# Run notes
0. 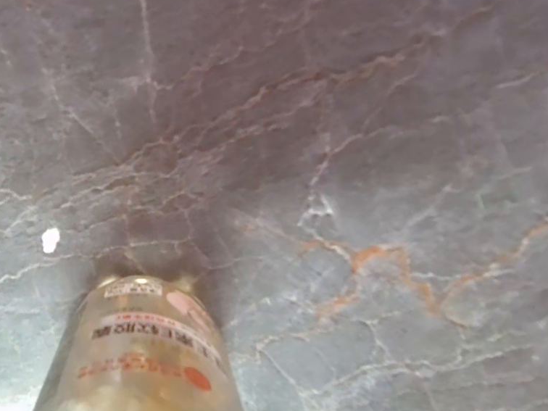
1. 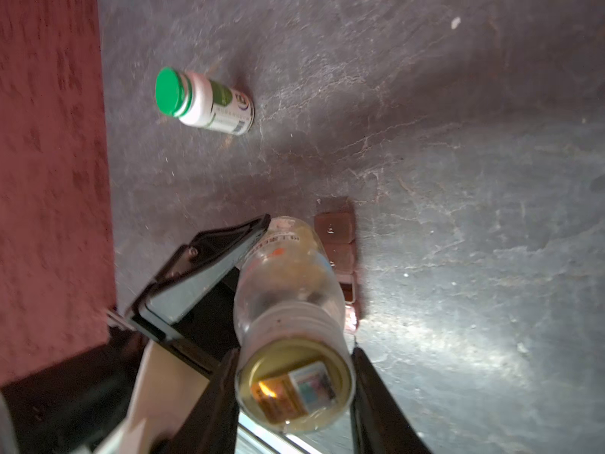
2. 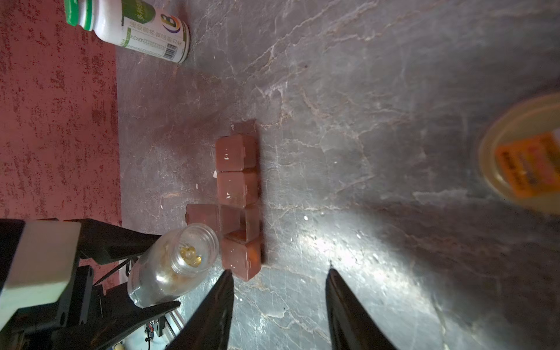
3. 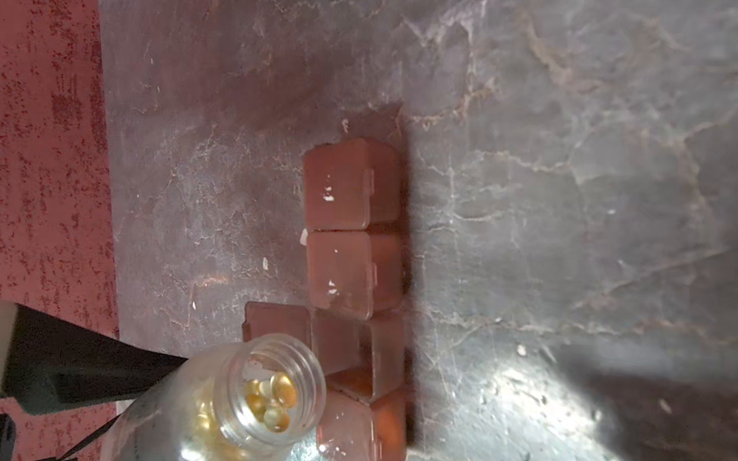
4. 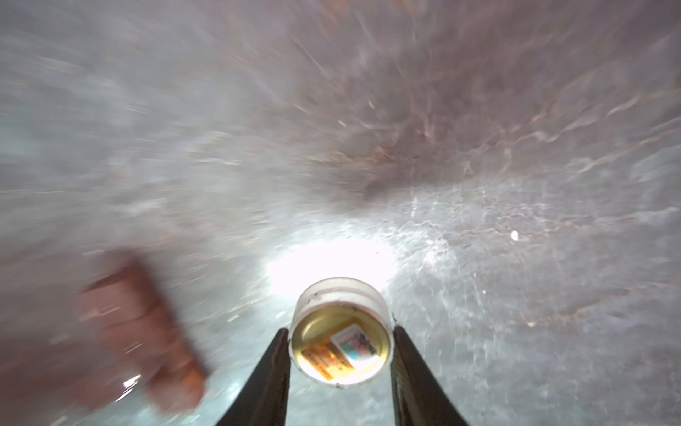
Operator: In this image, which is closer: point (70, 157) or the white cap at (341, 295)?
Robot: The white cap at (341, 295) is closer.
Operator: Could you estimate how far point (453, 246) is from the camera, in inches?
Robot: It's roughly 6.0 inches from the lens.
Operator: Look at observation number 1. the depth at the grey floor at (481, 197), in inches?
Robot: It's about 8.4 inches away.
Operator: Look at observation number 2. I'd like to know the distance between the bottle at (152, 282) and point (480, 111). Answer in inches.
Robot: Roughly 8.9 inches in a straight line.
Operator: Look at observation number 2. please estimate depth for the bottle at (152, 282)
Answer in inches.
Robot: That's 6.1 inches.
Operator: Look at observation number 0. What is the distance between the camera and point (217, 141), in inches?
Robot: 5.6 inches from the camera.
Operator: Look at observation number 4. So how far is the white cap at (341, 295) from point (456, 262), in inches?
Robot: It comes to 4.1 inches.
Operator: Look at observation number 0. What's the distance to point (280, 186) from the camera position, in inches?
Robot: Estimated at 5.9 inches.
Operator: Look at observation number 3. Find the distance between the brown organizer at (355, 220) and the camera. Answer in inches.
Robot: 5.4 inches from the camera.
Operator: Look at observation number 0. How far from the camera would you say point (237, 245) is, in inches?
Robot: About 5.9 inches.
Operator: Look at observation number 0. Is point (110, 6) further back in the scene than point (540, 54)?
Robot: no
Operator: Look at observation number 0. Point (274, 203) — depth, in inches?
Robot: Looks like 5.9 inches.
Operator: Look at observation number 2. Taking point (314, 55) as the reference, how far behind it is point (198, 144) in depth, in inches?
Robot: Something like 4.6 inches.
